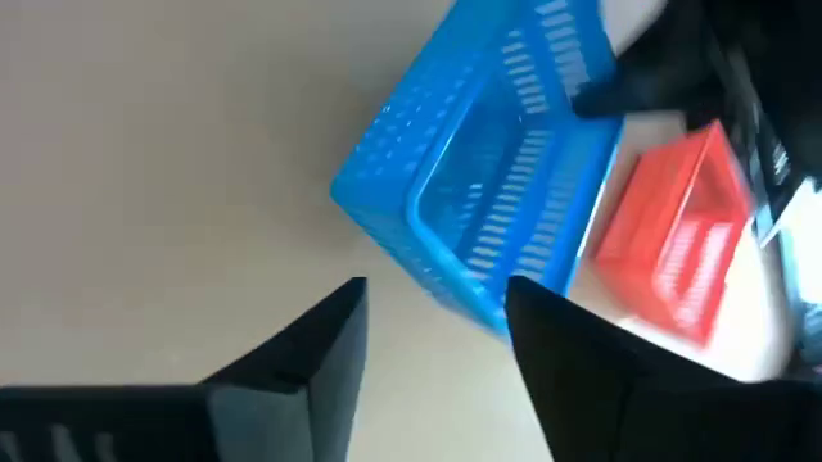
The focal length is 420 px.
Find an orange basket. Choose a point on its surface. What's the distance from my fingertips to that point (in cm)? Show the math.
Where the fingertips would meet: pixel (453, 304), depth ≈ 10.9 cm
Orange basket: pixel (635, 261), depth ≈ 29.6 cm
Ahead = object depth - fingertip depth = 29.6 - 10.9 = 18.7 cm
Right of the fingertips ≈ 14.6 cm
Down from the fingertips ≈ 0.2 cm
Total distance = sqrt(ahead^2 + right^2 + down^2) = sqrt(18.7^2 + 14.6^2 + 0.2^2) = 23.7 cm
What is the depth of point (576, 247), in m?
0.20
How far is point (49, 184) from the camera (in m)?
0.15
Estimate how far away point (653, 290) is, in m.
0.30
